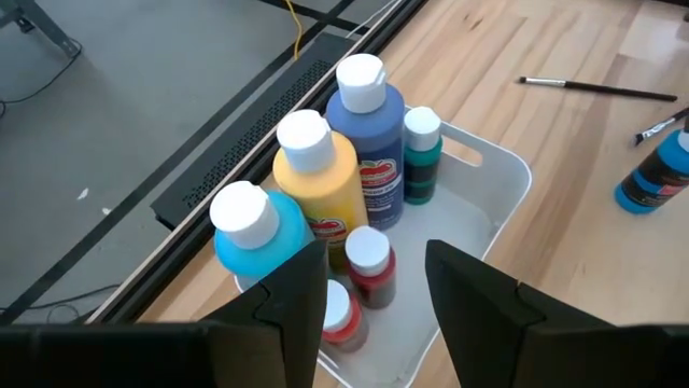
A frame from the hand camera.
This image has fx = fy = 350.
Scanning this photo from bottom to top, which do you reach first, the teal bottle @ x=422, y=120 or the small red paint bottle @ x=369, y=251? the small red paint bottle
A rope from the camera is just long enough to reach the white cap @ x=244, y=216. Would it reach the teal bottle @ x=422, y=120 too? no
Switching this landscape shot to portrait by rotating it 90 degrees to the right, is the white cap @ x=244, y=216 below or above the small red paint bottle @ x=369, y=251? above
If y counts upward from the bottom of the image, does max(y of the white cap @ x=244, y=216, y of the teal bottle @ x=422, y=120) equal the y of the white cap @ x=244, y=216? no
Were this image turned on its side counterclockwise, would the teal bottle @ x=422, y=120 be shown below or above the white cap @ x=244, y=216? above
